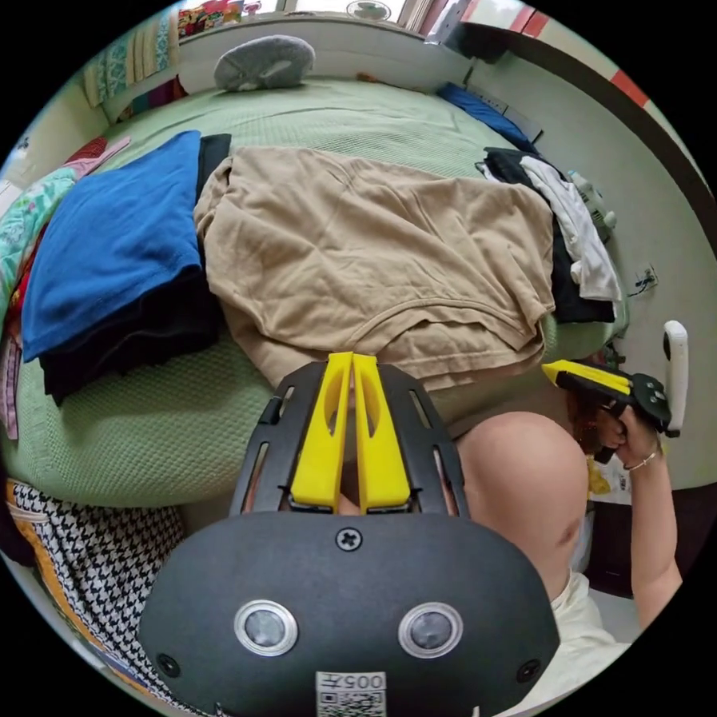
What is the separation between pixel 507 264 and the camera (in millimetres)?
277

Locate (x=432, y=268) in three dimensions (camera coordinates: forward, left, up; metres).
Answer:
(0.248, -0.088, 0.108)

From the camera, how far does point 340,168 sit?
0.27 metres

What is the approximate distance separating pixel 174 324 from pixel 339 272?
0.16 m

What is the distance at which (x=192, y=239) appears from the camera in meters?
0.14

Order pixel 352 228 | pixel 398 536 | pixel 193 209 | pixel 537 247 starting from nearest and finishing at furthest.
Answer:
pixel 398 536 < pixel 193 209 < pixel 352 228 < pixel 537 247

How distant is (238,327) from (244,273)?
0.185ft

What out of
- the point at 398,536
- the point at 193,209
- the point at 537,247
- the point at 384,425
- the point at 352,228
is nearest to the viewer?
the point at 398,536

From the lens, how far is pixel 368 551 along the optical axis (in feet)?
0.14

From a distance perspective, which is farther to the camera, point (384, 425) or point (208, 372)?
point (208, 372)

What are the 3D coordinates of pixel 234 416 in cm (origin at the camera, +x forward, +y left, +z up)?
(18.8, 11.7, -5.4)

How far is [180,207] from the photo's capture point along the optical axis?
13.8 centimetres

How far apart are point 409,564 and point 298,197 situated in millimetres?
338

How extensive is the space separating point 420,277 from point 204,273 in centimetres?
21.9

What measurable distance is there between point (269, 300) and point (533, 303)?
0.34 m

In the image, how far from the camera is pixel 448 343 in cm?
23.0

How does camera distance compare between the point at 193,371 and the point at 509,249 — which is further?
the point at 509,249

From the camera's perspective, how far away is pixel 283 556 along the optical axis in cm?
3.9

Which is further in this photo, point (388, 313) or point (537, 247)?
point (537, 247)

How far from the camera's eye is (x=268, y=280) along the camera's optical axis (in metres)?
0.21

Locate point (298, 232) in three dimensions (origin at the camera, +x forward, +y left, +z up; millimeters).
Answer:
(229, 67, 145)

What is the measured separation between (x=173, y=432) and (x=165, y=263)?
0.16 metres

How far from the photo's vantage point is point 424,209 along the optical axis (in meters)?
0.28
